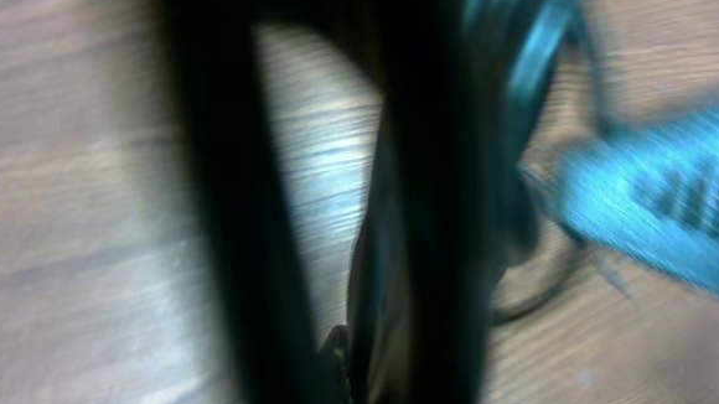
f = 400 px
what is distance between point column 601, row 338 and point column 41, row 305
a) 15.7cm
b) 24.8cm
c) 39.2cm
c
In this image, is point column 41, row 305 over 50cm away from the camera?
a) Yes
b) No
b
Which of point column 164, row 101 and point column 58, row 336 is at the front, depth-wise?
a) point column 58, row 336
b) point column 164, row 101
a
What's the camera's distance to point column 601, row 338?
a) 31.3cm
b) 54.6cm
a
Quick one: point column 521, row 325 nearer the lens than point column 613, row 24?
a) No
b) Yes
b
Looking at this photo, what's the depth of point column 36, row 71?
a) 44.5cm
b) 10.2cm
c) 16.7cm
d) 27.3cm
d
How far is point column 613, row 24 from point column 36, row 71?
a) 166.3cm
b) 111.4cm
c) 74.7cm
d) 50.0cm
d
